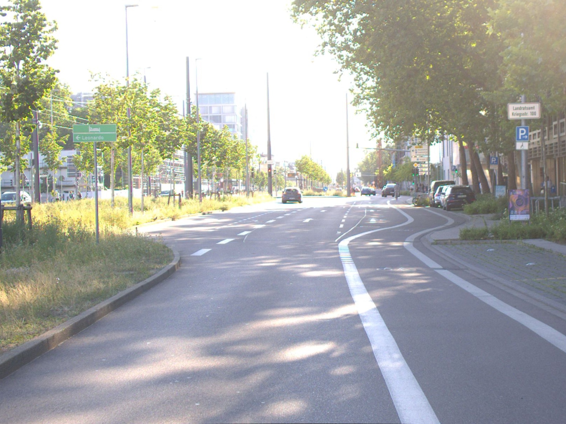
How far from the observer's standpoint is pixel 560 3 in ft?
86.8

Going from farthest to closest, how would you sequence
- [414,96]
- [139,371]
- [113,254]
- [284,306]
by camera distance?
[414,96], [113,254], [284,306], [139,371]

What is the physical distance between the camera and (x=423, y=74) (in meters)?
51.6

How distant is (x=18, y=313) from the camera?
13830 mm

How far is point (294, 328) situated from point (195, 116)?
60.4m

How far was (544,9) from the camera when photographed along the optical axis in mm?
27156

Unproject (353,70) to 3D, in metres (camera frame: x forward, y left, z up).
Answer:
(52.76, -3.09, 6.13)

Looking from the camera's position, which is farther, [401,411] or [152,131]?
[152,131]

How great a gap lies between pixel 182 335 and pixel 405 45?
36.7 meters

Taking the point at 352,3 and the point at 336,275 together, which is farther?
the point at 352,3

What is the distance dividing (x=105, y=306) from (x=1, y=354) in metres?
4.09

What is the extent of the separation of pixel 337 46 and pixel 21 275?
35.2m

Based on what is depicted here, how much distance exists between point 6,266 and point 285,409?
11967mm

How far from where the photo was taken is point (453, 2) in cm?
4813

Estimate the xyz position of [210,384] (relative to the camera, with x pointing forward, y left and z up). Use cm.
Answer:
(952, 57, -134)

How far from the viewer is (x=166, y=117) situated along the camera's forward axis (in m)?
51.7

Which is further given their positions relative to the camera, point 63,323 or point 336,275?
point 336,275

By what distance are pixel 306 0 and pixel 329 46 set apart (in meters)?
2.53

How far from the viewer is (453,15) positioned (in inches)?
2109

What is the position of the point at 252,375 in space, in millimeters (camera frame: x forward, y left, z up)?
(10003, 249, -1344)

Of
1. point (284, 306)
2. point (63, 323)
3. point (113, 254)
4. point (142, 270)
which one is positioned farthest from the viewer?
point (113, 254)

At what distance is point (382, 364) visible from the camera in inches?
420

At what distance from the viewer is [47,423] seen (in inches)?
313
